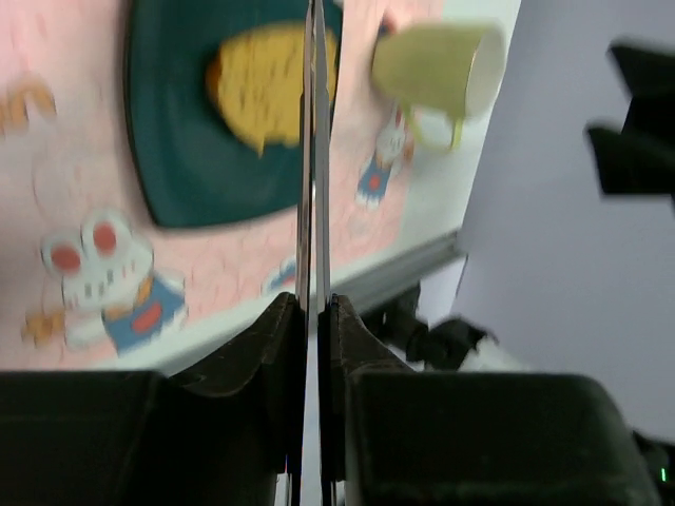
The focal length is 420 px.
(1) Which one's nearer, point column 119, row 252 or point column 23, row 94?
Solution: Point column 23, row 94 sits closer.
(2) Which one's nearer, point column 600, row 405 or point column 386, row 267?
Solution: Point column 600, row 405 sits closer.
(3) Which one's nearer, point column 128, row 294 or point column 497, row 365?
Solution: Point column 128, row 294 sits closer.
